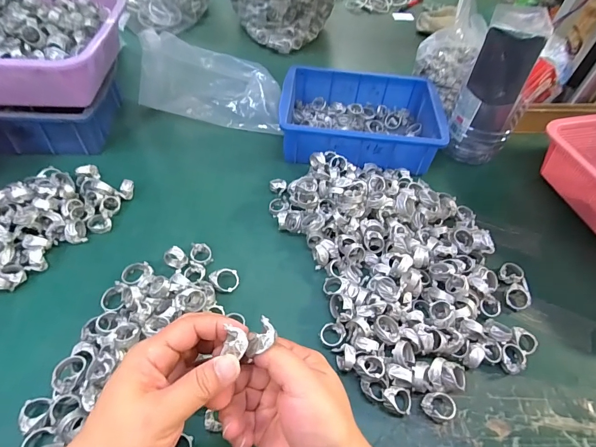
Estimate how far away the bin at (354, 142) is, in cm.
57.6
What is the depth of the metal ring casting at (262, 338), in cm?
25.0
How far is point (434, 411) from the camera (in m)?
0.330
